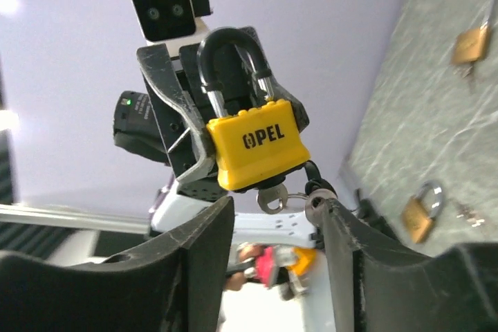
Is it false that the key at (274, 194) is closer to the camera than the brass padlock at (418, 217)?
no

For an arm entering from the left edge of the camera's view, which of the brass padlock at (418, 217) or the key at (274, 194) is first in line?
the key

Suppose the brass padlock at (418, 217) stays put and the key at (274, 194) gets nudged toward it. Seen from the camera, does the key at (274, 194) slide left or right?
right

